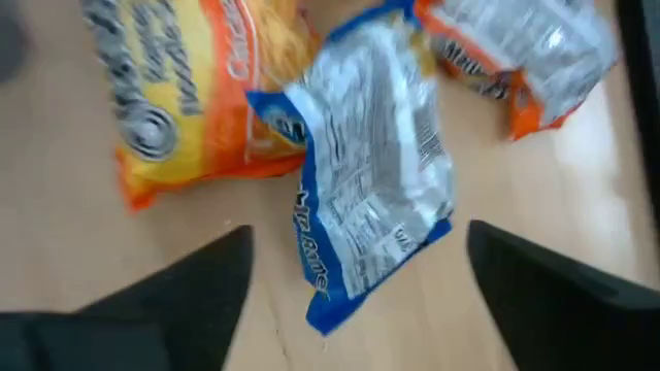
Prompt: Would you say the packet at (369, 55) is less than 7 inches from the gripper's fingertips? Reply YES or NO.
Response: YES

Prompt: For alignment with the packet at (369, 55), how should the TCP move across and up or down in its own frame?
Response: 0.2 inches right, then 2.3 inches up

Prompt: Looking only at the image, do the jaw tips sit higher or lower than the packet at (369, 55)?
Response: lower

